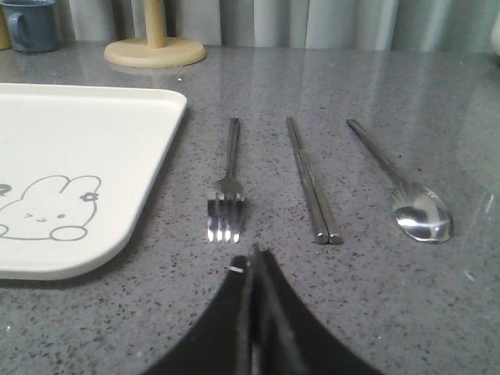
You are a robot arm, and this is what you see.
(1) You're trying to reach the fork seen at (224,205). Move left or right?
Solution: left
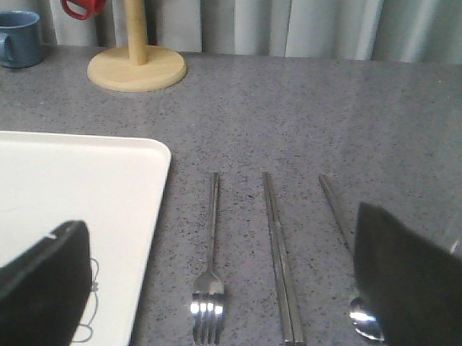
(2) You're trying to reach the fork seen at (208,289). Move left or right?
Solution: left
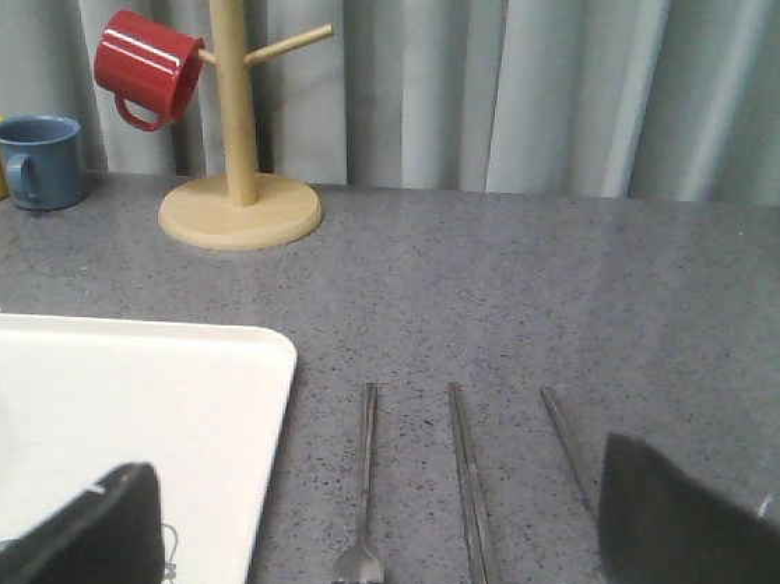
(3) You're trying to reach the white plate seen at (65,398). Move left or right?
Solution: left
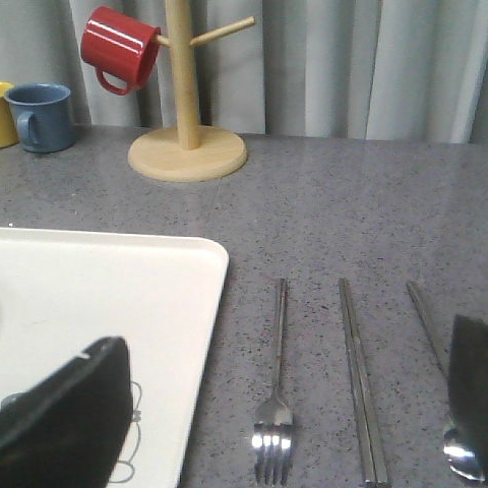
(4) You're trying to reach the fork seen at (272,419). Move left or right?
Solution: left
